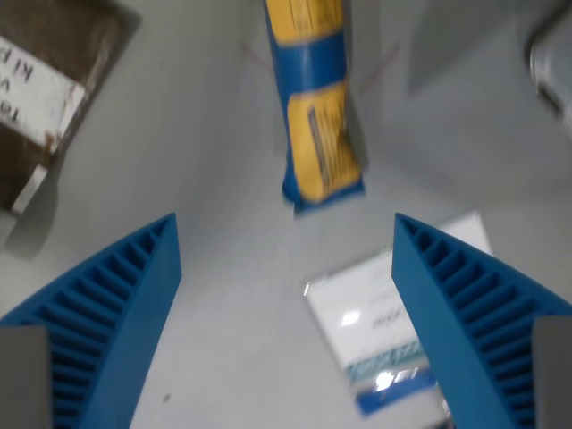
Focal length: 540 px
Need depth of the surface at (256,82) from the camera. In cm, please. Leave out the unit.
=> 26.1
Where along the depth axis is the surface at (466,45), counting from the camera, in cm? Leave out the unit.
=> 25.7
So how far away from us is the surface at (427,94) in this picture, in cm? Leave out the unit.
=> 26.6
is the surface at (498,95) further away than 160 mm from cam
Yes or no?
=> Yes.
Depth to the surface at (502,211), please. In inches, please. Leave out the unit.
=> 11.5
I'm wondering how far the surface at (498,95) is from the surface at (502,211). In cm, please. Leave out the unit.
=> 6.3
